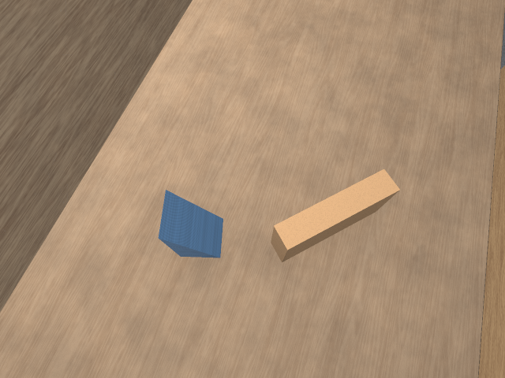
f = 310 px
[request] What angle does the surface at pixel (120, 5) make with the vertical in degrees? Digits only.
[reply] 0
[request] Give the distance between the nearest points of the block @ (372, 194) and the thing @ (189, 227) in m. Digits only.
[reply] 0.071
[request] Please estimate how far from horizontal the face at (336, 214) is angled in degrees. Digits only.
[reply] 0
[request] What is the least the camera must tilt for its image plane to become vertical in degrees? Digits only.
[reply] 67
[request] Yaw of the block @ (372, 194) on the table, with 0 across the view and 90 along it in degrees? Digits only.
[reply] 28
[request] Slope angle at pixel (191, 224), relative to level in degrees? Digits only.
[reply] 63
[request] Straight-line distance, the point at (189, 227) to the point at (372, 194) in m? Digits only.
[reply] 0.229
